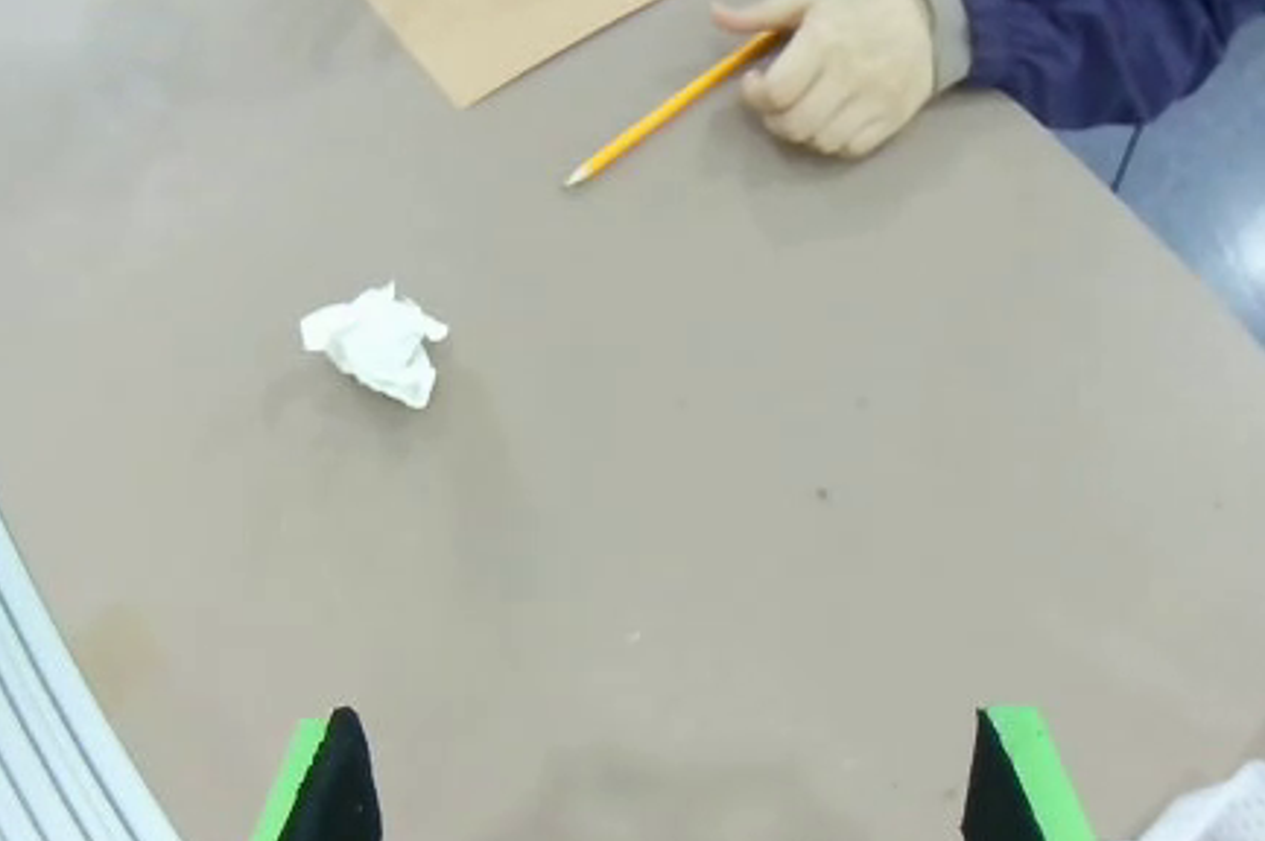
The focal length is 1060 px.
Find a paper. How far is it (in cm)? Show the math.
Location: (378, 334)
Edges: (329, 306), (433, 366)
Apparent size = sqrt((433 - 329)^2 + (366 - 306)^2) = 120 px
True size: about 5.9 cm
Distance from the camera = focal length * true size / apparent size = 1060 * 5.9 / 120 = 52.1 cm
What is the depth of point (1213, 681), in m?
0.476
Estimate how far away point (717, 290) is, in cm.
53.9
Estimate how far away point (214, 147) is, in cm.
56.2
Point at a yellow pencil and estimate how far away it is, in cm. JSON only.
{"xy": [612, 153], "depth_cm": 55.8}
